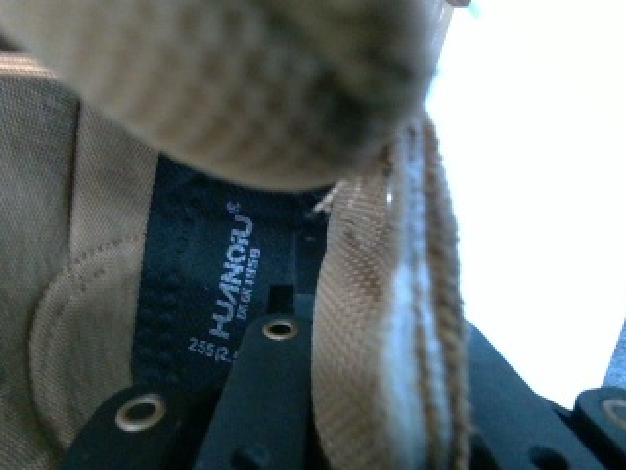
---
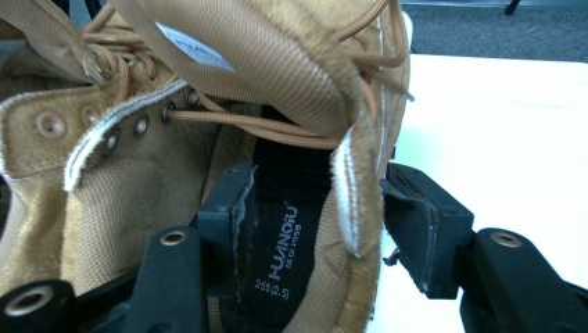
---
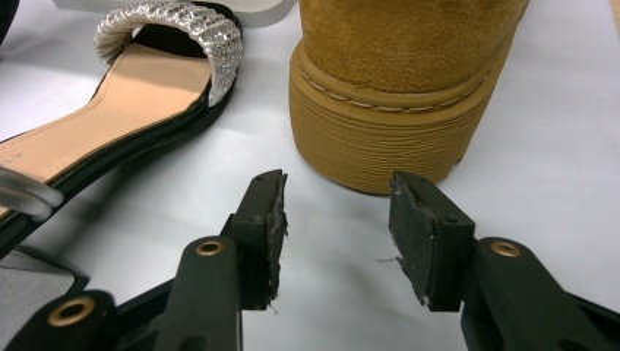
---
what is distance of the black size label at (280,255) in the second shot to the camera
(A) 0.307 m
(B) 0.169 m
B
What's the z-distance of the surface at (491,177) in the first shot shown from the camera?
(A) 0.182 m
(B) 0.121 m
A
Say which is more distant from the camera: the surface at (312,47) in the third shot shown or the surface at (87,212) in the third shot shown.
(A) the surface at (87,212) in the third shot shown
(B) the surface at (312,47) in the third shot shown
A
